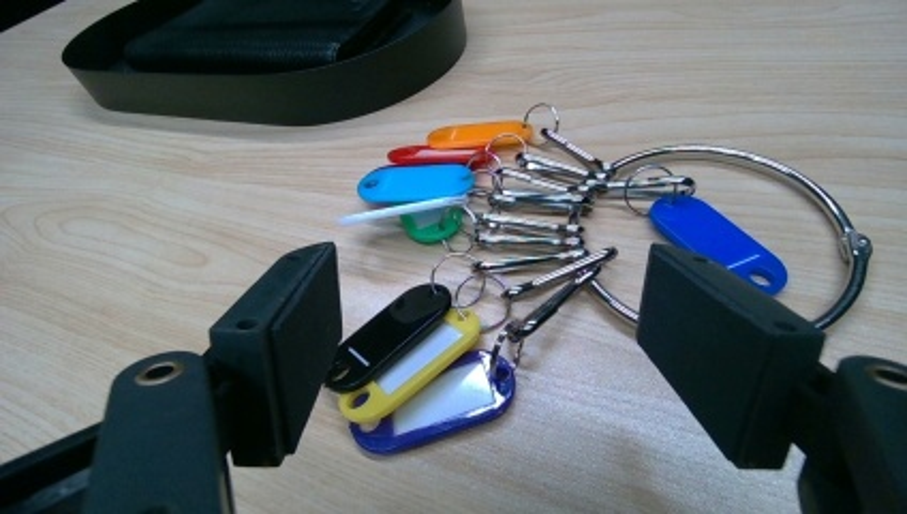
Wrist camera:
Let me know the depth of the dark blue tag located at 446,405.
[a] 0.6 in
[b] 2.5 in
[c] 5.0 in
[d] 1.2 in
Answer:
c
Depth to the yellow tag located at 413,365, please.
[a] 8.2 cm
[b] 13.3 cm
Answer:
b
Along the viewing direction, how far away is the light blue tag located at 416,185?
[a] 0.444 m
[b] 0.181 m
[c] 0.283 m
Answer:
b
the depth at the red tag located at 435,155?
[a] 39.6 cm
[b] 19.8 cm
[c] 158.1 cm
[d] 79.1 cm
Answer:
b
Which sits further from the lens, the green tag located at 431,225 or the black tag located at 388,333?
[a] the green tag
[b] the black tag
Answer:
a
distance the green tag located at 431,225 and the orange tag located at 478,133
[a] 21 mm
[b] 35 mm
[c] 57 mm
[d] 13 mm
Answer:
c
